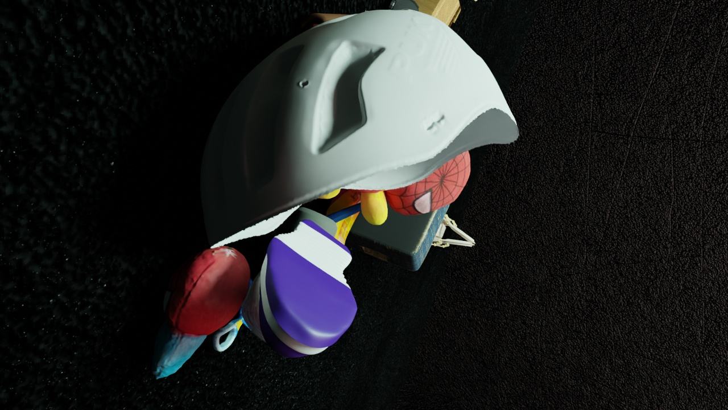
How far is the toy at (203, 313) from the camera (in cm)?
45.8
